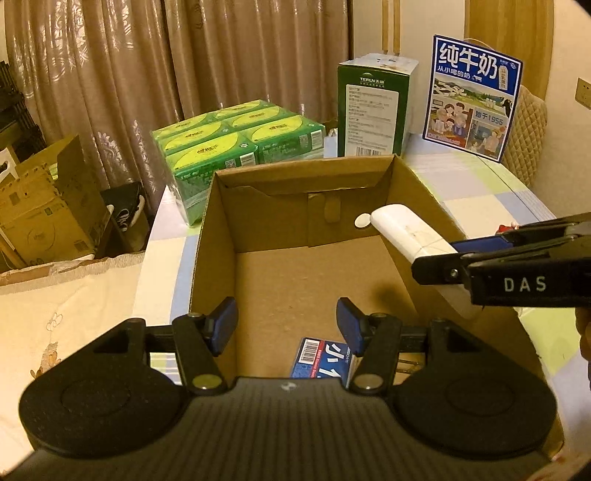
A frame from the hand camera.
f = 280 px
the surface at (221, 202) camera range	31 centimetres.
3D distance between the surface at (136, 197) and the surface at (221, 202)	124 centimetres.
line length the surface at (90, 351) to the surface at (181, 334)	3 centimetres.
